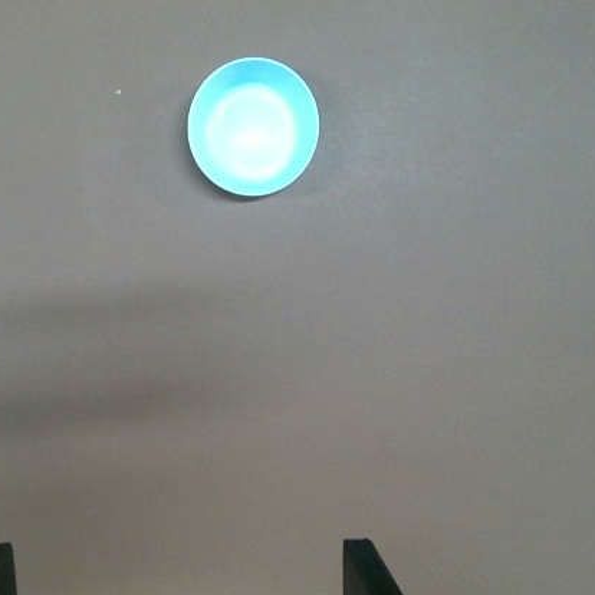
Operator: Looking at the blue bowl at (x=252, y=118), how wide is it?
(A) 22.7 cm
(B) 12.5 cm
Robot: (B)
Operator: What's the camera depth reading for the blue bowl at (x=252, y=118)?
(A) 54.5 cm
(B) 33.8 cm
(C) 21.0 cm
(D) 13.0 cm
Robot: (A)
